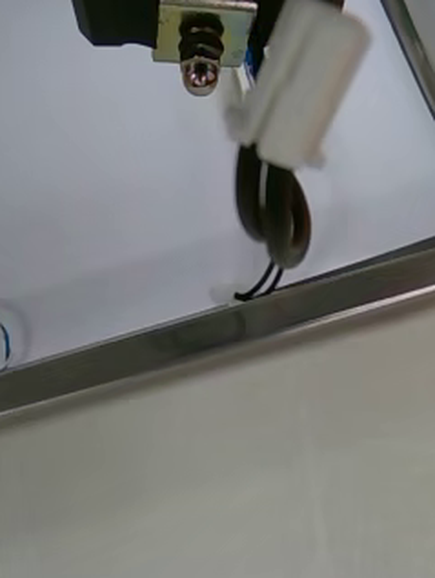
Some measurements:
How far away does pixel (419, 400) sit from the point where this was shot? It's about 0.205 meters away.
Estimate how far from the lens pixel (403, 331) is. 0.213 meters.
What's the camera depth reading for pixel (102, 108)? Around 0.259 meters.
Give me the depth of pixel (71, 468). I'd estimate 0.211 meters.
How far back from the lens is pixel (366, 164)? Its depth is about 0.234 meters.
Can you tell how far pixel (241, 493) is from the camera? Roughly 0.202 meters from the viewpoint.
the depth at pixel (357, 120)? It's roughly 0.241 meters from the lens.
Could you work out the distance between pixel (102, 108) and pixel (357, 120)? About 0.089 meters, straight-line.
